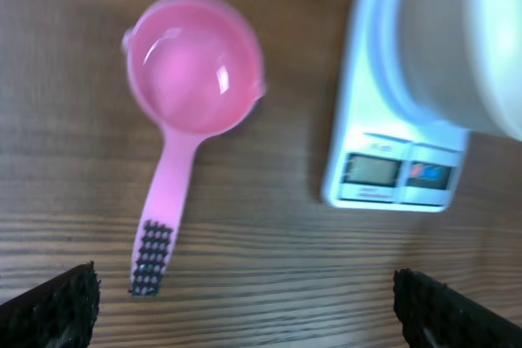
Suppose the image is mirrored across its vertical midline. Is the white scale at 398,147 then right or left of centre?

Left.

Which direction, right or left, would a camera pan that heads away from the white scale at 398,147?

Left.

